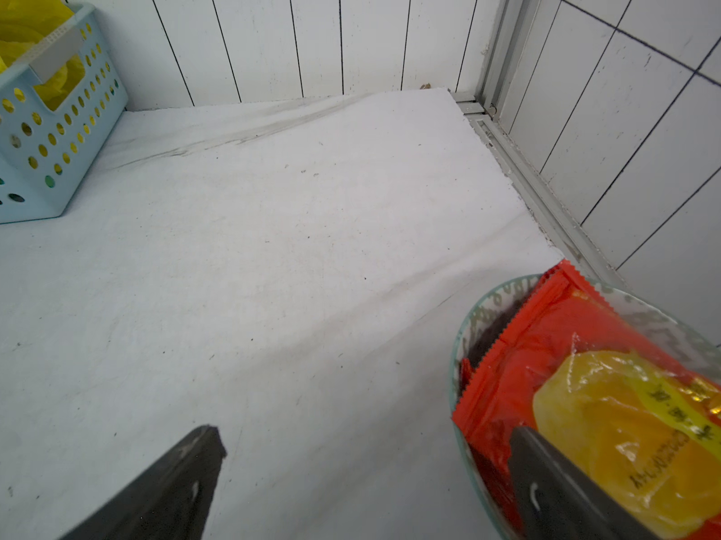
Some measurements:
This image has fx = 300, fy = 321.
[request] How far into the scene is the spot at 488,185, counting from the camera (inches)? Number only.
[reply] 11.0
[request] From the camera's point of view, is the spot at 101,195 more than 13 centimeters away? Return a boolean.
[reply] true
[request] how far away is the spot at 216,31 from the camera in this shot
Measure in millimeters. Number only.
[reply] 321
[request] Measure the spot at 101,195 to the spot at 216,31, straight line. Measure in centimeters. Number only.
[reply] 19.7
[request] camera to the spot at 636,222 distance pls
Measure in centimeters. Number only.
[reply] 25.9
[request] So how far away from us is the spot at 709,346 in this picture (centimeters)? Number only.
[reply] 12.2
